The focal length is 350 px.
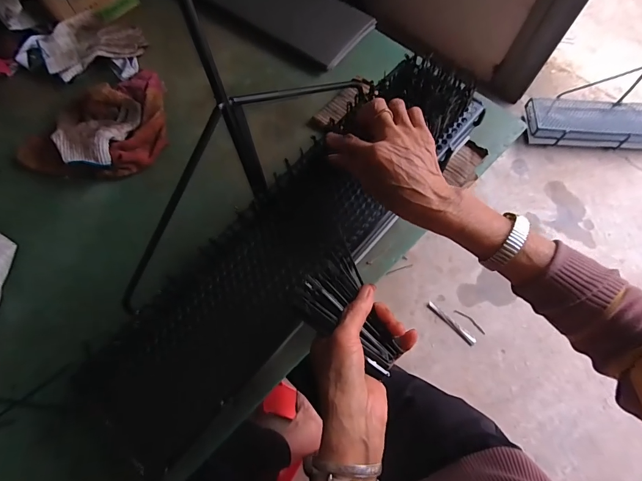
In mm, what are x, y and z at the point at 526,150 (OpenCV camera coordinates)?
(748, -326, 1292)

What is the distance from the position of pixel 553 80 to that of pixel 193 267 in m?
1.650

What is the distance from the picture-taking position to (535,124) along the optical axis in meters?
1.279

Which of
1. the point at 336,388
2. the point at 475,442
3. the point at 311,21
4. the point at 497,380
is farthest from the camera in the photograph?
the point at 497,380

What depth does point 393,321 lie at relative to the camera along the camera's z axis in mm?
326

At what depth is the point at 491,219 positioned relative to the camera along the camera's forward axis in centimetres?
34.1

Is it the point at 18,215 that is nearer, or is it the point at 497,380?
the point at 18,215

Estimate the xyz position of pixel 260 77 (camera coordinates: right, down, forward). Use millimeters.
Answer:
(-114, -305, 656)

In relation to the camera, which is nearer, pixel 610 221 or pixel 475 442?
pixel 475 442

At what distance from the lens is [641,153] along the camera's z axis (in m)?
1.300

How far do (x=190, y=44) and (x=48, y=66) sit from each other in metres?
0.252

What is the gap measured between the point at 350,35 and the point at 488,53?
2.909 feet

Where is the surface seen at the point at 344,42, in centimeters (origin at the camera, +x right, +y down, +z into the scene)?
(4.5, -38.5, 68.7)

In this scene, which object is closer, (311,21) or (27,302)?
(27,302)

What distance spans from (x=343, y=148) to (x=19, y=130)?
1.968 feet

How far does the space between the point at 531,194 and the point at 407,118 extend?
1.076 metres

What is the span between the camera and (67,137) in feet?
1.715

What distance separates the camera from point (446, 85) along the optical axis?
1.537ft

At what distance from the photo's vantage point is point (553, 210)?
119.5cm

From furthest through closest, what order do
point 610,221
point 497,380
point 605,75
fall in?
point 605,75 → point 610,221 → point 497,380

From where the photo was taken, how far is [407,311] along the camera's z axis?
1.071 metres

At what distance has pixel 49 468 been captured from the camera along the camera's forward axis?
1.309 ft

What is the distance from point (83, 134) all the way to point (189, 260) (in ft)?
1.036
